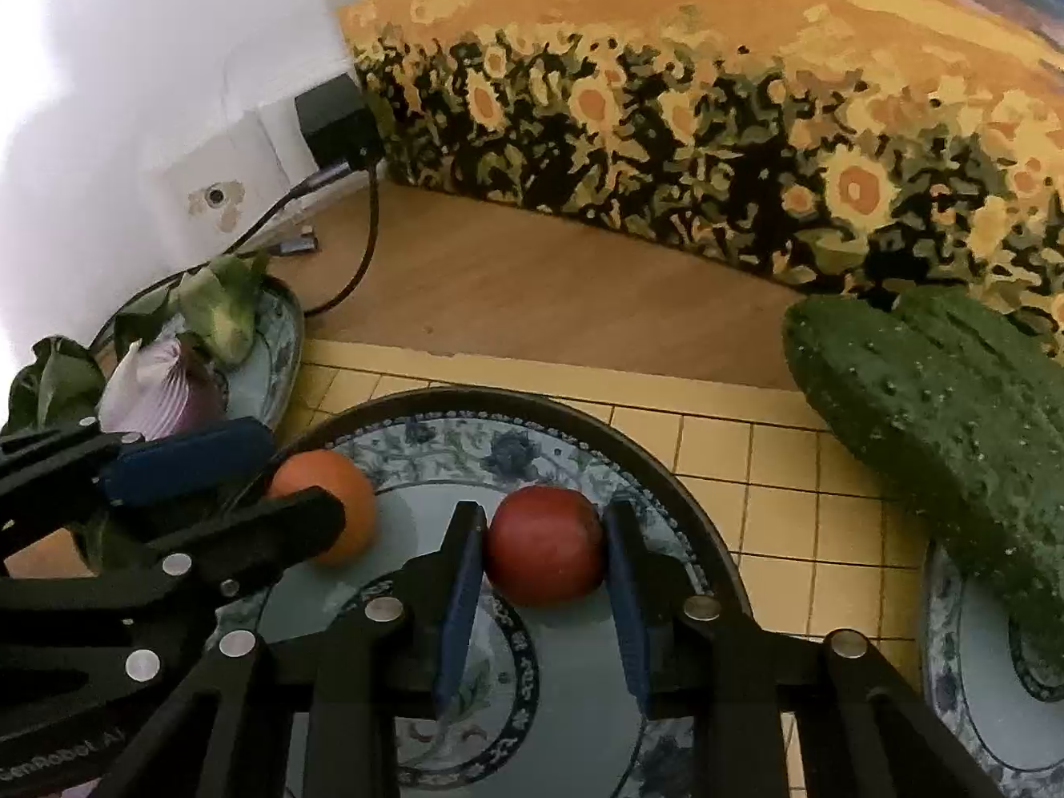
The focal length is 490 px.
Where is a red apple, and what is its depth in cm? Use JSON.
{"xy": [544, 554], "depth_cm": 10.5}
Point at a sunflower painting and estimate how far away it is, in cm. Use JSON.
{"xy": [868, 77], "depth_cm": 10.7}
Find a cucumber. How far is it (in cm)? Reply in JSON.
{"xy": [948, 420], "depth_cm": 8.7}
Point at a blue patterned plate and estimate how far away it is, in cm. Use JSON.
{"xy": [544, 782], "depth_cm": 9.6}
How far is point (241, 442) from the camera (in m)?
0.131
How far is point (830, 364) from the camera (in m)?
0.107
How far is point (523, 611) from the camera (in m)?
0.126
